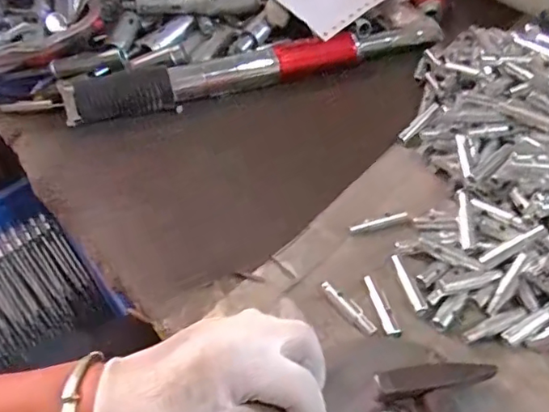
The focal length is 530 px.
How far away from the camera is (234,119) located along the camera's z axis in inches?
23.10

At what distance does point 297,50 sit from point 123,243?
1.013ft

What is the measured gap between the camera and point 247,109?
58.6 cm

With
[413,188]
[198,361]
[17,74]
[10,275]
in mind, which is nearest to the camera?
[198,361]

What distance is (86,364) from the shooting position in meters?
0.316

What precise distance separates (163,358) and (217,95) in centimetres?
33.2

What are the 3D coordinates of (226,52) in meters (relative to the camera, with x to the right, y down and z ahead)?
(-0.051, -0.165, 0.566)

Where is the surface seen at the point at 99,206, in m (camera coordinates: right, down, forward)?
(-0.199, 0.001, 0.598)

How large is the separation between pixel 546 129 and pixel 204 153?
347 millimetres

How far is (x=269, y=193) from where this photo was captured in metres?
0.677

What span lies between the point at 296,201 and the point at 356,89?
16.8 cm

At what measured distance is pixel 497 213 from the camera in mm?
415

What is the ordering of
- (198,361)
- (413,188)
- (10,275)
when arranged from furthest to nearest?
(10,275), (413,188), (198,361)

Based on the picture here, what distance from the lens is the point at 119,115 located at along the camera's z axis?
53.3cm

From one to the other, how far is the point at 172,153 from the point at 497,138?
1.086ft

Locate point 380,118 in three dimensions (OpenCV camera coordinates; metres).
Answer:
(0.129, -0.106, 0.644)

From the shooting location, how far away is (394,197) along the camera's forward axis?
459mm

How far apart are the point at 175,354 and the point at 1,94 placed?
423mm

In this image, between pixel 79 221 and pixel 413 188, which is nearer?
pixel 413 188

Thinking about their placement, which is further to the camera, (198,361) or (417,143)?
(417,143)

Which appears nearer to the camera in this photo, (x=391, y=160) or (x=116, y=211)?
(x=391, y=160)

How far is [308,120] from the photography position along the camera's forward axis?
624mm

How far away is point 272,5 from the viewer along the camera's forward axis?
563mm
